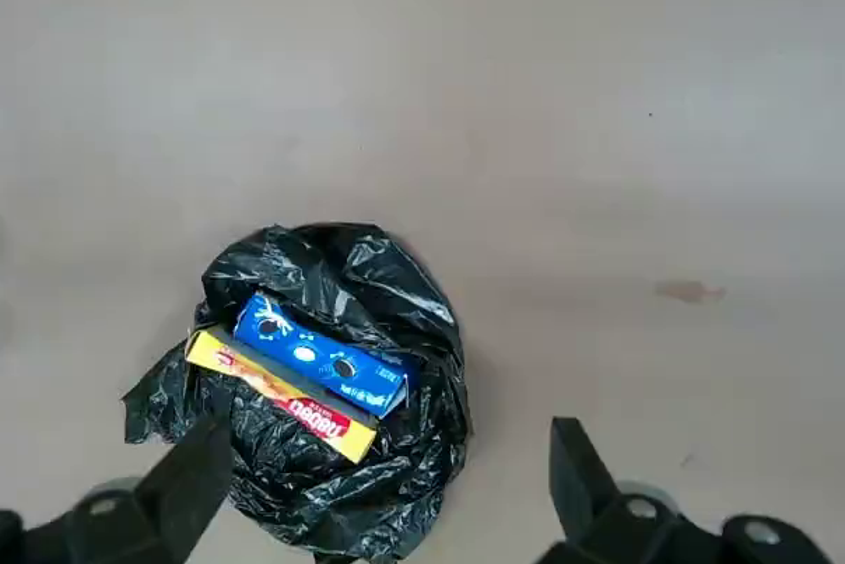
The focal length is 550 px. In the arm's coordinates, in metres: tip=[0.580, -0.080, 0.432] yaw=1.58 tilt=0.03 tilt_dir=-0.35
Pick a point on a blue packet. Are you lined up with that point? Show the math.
Blue packet: at (350, 371)
Going straight down, the gripper lands at: (426, 233)
Gap right in the image ~ -0.076 m
Gap up in the image ~ -0.133 m
Image right, in the arm's axes = (cos(yaw), sin(yaw)) = (cos(1.58), sin(1.58)) = (-0.009, 1.000)
Image up, in the arm's axes = (-sin(yaw), cos(yaw)) = (-1.000, -0.009)
Move = gap right * image right + gap up * image up = -0.076 * (-0.009, 1.000) + (-0.133) * (-1.000, -0.009) = (0.134, -0.075) m
New position = tip + move = (0.580, -0.080) + (0.134, -0.075) = (0.714, -0.155) m
Distance to move = sqrt(0.134**2 + (-0.075)**2) = 0.154 m
Lined up (within 0.02 m)? 0.154 >= 0.02, so no
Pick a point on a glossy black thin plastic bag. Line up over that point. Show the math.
Glossy black thin plastic bag: at (350, 283)
Going straight down, the gripper lands at: (426, 233)
Gap right in the image ~ -0.073 m
Gap up in the image ~ -0.042 m
Image right, in the arm's axes = (cos(yaw), sin(yaw)) = (cos(1.58), sin(1.58)) = (-0.009, 1.000)
Image up, in the arm's axes = (-sin(yaw), cos(yaw)) = (-1.000, -0.009)
Move = gap right * image right + gap up * image up = -0.073 * (-0.009, 1.000) + (-0.042) * (-1.000, -0.009) = (0.043, -0.073) m
New position = tip + move = (0.580, -0.080) + (0.043, -0.073) = (0.623, -0.153) m
Distance to move = sqrt(0.043**2 + (-0.073)**2) = 0.085 m
Lined up before the move (within 0.02 m)? 0.085 >= 0.02, so no
